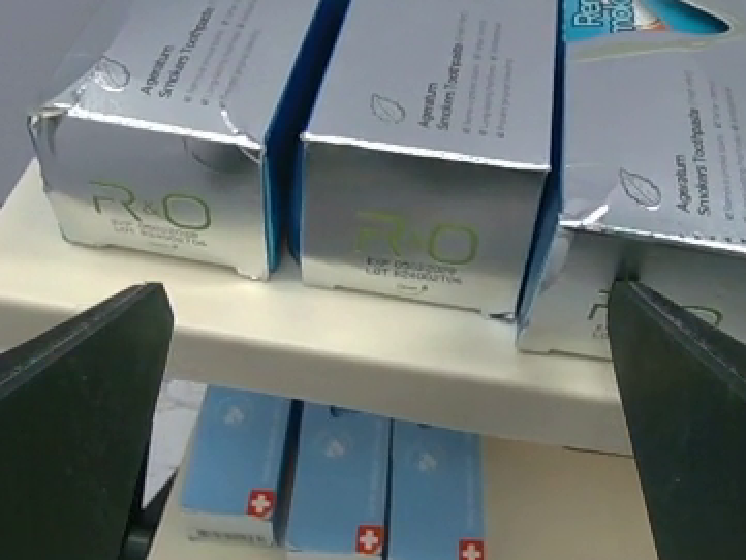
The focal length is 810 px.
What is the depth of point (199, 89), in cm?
15.5
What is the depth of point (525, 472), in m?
0.36
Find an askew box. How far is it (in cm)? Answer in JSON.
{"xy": [430, 129], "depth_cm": 15.4}
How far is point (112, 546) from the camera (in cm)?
12.8
